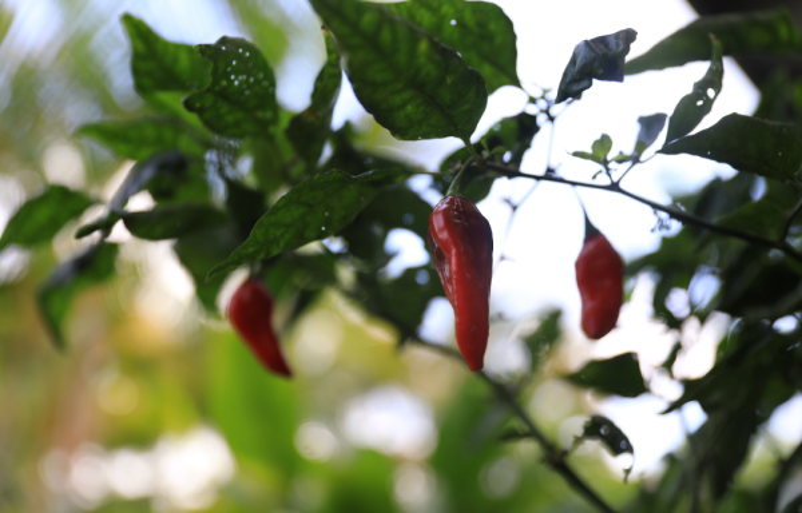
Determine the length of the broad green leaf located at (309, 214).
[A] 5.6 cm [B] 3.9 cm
[A]

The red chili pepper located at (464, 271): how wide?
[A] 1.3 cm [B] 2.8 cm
[A]

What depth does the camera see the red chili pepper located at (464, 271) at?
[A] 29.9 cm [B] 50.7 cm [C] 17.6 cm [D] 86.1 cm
[C]

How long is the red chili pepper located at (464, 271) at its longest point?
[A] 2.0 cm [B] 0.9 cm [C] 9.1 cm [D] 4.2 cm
[D]

